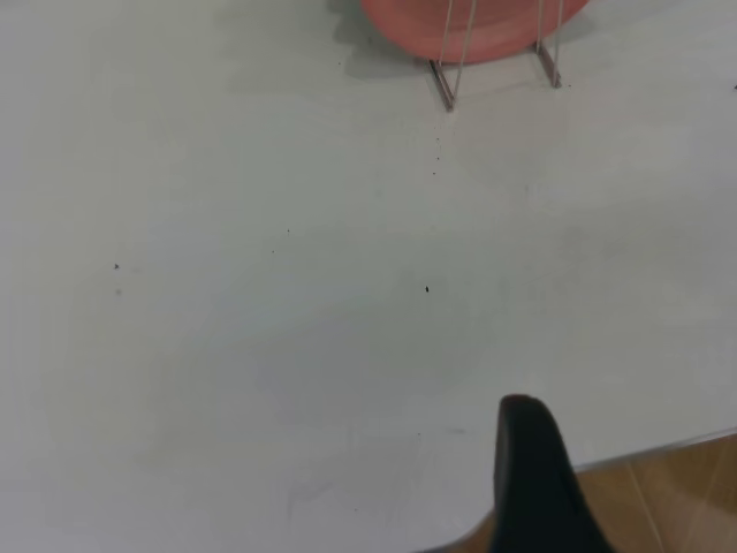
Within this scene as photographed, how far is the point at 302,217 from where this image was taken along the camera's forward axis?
1.653 ft

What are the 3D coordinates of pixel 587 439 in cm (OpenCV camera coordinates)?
(12.6, 9.2, 42.4)

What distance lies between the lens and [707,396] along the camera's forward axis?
0.431m

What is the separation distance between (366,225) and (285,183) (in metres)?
0.071

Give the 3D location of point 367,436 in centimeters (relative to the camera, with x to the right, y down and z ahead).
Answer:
(-0.5, 9.3, 43.2)

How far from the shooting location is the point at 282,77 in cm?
56.2

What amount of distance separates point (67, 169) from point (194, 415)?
0.223 metres

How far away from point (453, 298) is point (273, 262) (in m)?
0.127

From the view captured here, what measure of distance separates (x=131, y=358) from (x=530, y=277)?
10.55 inches

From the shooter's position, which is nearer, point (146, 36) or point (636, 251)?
point (636, 251)

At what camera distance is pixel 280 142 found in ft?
1.752

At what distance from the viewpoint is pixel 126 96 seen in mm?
562

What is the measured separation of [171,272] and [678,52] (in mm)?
417

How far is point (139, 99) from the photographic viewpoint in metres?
0.559

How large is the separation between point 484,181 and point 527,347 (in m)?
0.130

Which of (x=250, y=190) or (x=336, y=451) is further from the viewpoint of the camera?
(x=250, y=190)

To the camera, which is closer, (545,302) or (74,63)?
(545,302)

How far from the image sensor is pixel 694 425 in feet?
1.391

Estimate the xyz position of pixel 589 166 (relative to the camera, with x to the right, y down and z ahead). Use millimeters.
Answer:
(152, -85, 508)

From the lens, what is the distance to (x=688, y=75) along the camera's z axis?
54.0 cm

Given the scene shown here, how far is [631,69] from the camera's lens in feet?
1.790
